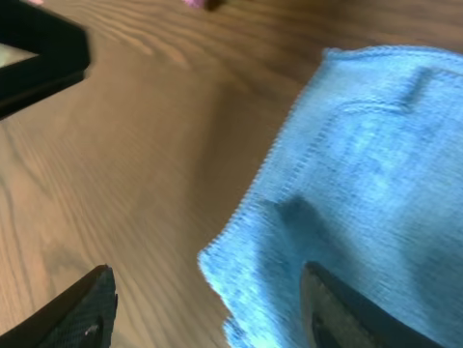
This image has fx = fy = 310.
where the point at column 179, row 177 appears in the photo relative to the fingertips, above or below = above
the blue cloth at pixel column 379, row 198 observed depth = 125 mm
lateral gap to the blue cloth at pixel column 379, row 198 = right: 71 mm
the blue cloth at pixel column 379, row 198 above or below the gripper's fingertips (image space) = above
